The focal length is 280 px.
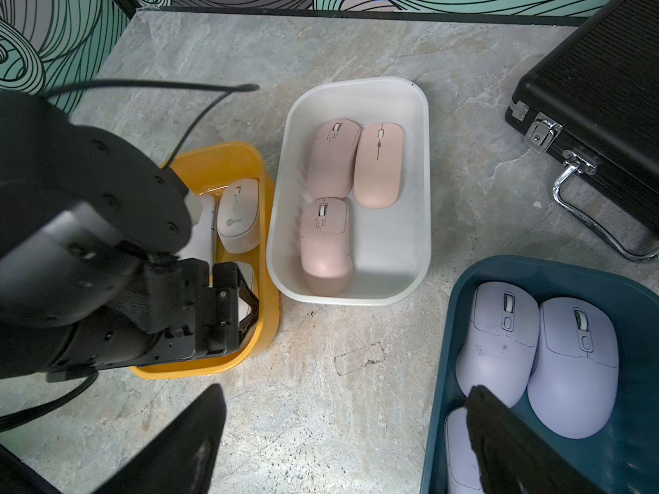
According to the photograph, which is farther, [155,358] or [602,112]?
[602,112]

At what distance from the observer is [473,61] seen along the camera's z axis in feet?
1.248

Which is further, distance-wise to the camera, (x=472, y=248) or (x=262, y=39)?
(x=262, y=39)

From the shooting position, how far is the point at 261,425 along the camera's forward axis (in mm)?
302

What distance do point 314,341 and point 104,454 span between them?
0.905ft

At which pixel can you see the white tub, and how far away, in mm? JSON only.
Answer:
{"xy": [388, 256], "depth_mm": 325}

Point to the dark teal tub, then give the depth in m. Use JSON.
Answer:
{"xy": [658, 341], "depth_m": 0.208}

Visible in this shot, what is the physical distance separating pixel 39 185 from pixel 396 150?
0.318 meters

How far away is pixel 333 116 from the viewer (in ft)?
1.200

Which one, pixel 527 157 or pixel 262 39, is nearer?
pixel 527 157

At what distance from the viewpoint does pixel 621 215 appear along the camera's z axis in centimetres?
28.1

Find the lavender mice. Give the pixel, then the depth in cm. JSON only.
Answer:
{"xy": [496, 338], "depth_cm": 24.1}

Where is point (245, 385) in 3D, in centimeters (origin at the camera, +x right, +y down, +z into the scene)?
(-9.5, 14.6, 31.9)

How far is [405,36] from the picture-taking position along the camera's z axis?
422 mm

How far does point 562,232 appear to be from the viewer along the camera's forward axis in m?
0.290

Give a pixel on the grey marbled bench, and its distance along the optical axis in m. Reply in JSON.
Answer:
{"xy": [325, 427], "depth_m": 0.288}

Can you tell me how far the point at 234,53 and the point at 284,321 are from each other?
446mm

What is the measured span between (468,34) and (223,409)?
51.4 cm

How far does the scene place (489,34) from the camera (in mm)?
389

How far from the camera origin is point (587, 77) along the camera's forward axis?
0.269 metres

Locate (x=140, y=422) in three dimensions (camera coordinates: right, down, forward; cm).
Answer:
(-21.9, 19.0, 33.2)
